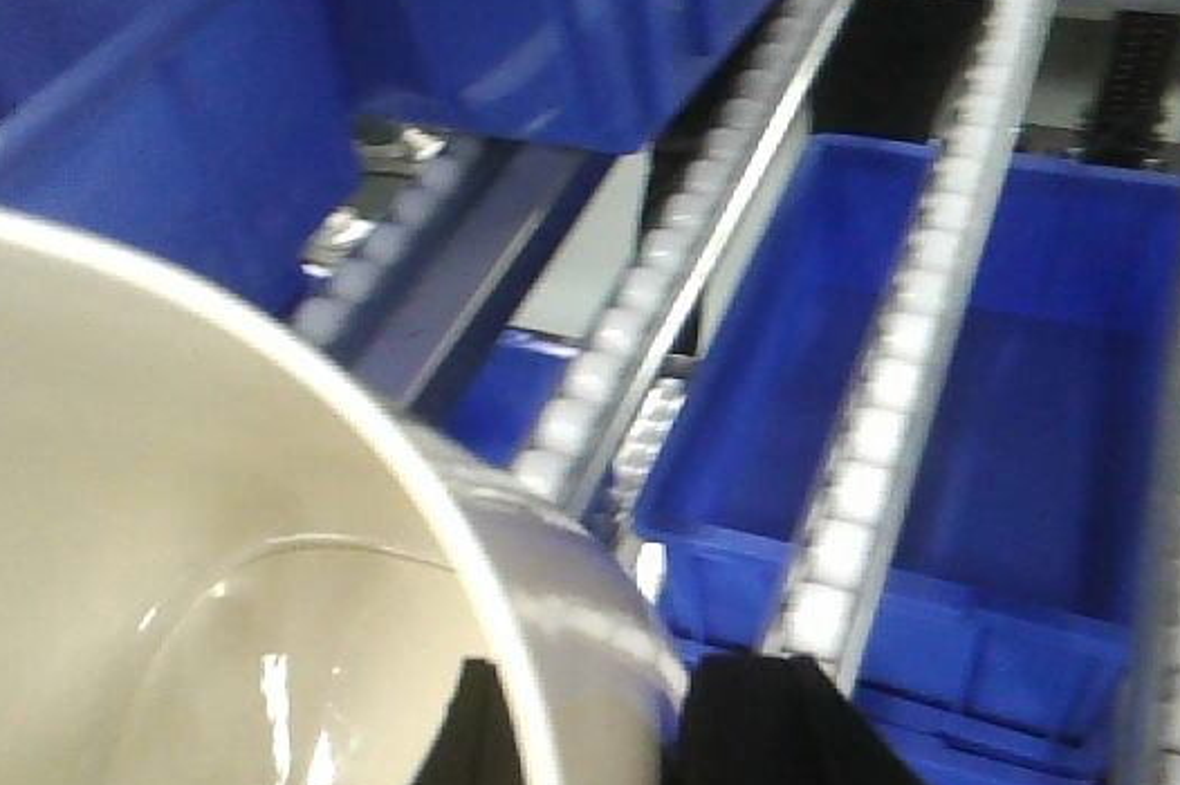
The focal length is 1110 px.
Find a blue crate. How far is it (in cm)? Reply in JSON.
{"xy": [535, 37], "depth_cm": 60.0}
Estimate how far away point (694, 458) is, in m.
0.849
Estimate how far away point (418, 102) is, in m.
0.672
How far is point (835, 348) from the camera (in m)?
1.058
